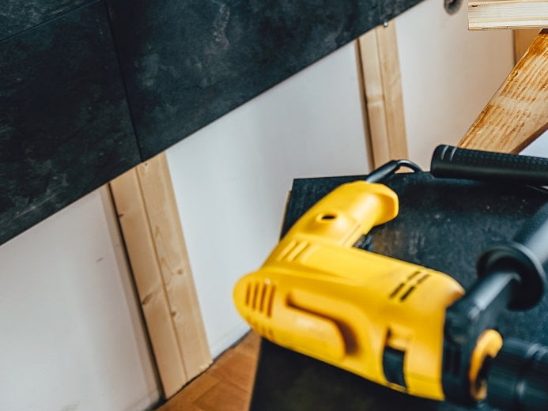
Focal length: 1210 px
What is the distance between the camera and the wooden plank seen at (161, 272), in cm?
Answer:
It's roughly 173.6cm from the lens.
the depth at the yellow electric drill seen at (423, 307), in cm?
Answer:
The depth is 84.1cm.
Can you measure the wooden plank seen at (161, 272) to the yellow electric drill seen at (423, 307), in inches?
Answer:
Around 37.7in.
